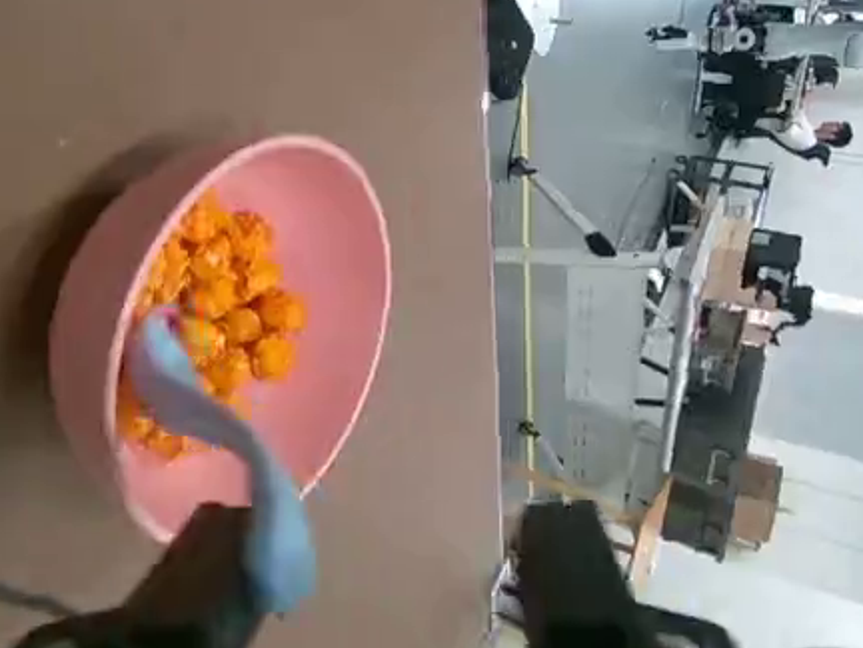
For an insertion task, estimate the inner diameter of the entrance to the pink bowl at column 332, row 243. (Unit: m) 0.125
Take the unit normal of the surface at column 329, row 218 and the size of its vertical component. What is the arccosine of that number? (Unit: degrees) 73
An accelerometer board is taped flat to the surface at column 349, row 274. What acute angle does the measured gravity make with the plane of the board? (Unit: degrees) 16
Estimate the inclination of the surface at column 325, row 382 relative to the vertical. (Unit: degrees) 17
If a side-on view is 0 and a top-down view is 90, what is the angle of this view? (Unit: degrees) 24
